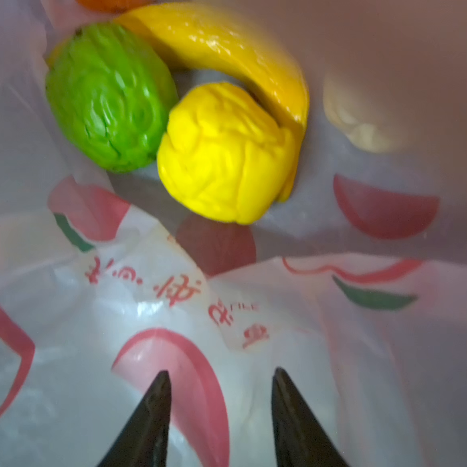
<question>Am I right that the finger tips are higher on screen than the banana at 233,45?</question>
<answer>No.</answer>
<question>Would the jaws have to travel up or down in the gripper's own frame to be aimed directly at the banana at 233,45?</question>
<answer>Up.</answer>
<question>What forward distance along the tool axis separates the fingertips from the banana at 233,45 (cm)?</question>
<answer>12.2 cm.</answer>
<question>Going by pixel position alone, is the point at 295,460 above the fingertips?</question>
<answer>No.</answer>
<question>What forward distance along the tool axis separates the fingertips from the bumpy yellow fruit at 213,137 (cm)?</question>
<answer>6.4 cm.</answer>
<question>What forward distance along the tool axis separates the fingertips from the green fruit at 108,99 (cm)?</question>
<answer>8.2 cm.</answer>
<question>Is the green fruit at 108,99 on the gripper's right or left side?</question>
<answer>Left.</answer>
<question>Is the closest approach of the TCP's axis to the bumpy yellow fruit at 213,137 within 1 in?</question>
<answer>No.</answer>
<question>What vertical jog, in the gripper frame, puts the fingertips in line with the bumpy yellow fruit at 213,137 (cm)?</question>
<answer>6.9 cm up.</answer>
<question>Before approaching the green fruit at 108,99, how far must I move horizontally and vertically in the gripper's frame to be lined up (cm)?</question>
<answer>5.0 cm left; 8.3 cm up.</answer>
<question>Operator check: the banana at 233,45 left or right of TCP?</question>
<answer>Right.</answer>
